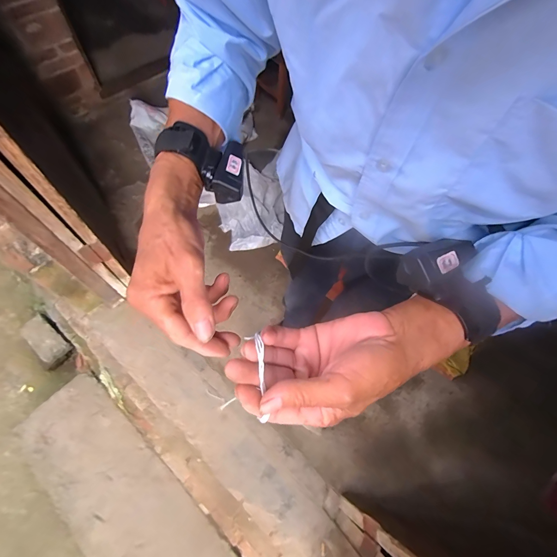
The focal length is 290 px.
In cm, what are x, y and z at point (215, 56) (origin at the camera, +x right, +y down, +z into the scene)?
(-6.6, -23.4, 30.2)

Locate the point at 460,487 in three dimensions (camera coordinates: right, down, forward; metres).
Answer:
(0.691, 0.790, 1.089)

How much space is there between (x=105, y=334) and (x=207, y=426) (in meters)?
0.567

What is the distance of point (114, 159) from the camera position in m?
1.702

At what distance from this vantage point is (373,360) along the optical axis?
0.217 meters

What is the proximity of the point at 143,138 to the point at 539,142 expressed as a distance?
6.503ft

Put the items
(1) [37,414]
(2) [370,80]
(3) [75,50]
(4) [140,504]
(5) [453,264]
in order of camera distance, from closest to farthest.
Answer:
(2) [370,80] < (5) [453,264] < (4) [140,504] < (1) [37,414] < (3) [75,50]

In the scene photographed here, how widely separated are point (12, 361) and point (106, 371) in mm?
577

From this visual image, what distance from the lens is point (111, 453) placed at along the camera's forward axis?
110.4cm

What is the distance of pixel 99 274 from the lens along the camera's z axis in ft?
3.580

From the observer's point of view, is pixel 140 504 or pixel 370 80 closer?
pixel 370 80

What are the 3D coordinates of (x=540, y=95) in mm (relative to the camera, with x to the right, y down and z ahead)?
(145, -102, 159)

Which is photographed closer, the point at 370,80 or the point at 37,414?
the point at 370,80

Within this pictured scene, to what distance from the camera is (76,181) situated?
1410mm

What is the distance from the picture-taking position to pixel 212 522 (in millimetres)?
1060

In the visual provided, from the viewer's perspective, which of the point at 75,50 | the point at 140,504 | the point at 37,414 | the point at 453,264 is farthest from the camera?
the point at 75,50

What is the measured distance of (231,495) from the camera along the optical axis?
1019mm

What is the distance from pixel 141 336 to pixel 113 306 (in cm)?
21.2

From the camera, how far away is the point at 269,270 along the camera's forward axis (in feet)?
4.598

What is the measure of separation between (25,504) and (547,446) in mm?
2197

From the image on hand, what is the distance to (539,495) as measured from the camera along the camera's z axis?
1.081 m

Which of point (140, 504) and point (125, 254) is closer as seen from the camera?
point (140, 504)

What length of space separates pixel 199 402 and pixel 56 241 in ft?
2.402
